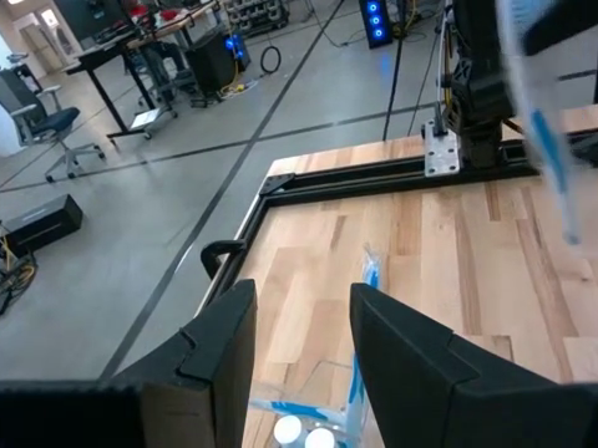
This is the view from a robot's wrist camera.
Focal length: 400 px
### Does the surface at column 364, row 123 lie farther from the camera than the surface at column 523, row 250?
[A] No [B] Yes
B

### How far is the surface at column 85, row 284 from where the picture was taken?
[A] 2.38 meters [B] 1.43 meters [C] 0.87 meters
A

### closer one? the surface at column 525, row 197 / the surface at column 148, row 162
[A] the surface at column 148, row 162 [B] the surface at column 525, row 197
B

### Is it the surface at column 538, row 66 or the surface at column 85, row 169 that's closer to the camera?
[A] the surface at column 538, row 66 [B] the surface at column 85, row 169
A

